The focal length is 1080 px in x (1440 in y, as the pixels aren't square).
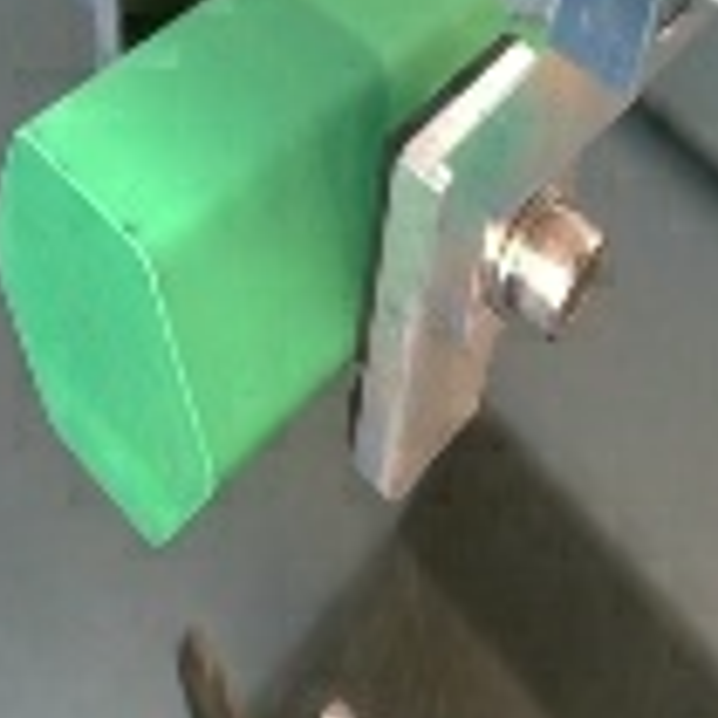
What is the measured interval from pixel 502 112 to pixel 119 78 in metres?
0.043

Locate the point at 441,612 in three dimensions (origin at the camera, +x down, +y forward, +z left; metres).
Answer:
(0.055, 0.310, -0.023)

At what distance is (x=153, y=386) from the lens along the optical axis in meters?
0.119

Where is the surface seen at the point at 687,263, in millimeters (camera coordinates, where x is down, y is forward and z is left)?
(-22, 371, -106)

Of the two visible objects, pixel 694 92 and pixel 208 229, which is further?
pixel 694 92

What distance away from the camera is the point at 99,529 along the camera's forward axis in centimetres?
32.3

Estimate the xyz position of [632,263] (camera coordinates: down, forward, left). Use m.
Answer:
(-0.022, 0.370, -0.088)

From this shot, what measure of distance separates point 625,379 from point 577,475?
0.101ft

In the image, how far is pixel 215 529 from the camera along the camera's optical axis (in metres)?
0.324

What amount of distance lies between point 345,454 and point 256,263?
0.219 m

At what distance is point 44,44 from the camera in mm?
400

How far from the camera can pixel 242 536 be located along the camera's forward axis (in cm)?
32.4

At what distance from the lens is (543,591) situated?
0.973ft

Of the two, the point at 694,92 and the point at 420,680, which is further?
the point at 694,92

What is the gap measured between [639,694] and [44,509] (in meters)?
0.178

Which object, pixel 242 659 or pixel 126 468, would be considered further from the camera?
pixel 242 659

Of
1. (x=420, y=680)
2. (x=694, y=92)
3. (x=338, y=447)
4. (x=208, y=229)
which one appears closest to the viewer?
(x=208, y=229)

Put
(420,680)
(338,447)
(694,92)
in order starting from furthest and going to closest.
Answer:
(694,92) > (338,447) > (420,680)

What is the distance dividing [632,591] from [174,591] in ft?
0.424

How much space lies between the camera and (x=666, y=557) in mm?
328

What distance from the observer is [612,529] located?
331mm

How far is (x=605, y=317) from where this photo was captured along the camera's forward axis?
1.184ft

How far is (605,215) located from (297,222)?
26.8 cm
